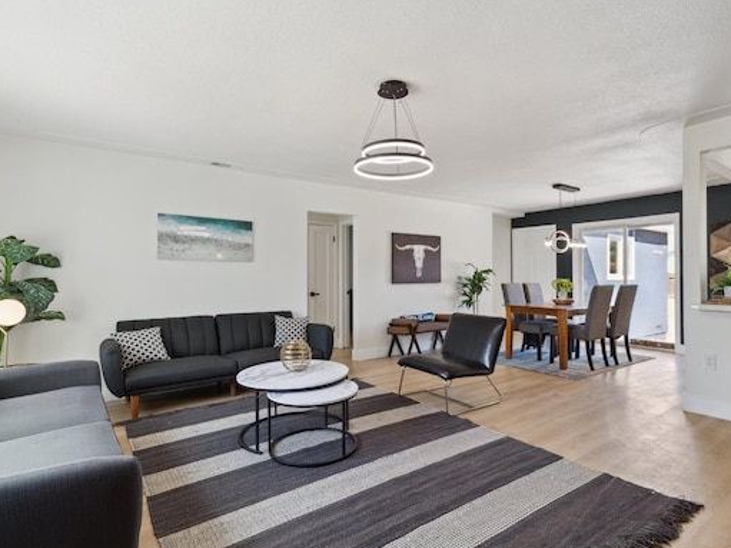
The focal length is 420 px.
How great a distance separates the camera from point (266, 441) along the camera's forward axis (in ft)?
10.1

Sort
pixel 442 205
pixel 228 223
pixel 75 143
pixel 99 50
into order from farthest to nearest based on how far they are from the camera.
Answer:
pixel 442 205 → pixel 228 223 → pixel 75 143 → pixel 99 50

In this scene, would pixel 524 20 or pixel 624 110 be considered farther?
pixel 624 110

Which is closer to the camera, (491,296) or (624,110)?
(624,110)

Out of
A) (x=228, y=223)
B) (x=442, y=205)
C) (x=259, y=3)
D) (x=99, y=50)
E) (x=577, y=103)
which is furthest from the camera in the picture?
(x=442, y=205)

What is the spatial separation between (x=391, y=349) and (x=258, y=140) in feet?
11.6

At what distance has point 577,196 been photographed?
6593 mm

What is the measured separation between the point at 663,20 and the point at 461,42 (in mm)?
964

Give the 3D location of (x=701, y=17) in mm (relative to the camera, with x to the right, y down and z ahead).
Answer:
(1615, -1230, 1945)

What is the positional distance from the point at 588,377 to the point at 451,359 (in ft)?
6.32

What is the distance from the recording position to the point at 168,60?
2484 millimetres

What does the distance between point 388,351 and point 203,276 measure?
2.81 meters

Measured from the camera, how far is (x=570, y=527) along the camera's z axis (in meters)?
1.99

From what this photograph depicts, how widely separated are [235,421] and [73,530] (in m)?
2.08

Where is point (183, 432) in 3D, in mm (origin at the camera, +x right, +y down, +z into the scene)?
(-1355, 1187, 3268)

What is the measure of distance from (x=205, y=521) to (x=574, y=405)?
3121 mm

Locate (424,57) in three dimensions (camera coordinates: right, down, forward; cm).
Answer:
(34, -123, 238)

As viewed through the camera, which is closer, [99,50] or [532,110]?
[99,50]

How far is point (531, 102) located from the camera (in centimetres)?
299

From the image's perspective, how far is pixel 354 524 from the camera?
2059 millimetres

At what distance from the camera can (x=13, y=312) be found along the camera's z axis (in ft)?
10.5

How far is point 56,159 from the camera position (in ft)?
13.2

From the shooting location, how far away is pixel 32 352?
155 inches
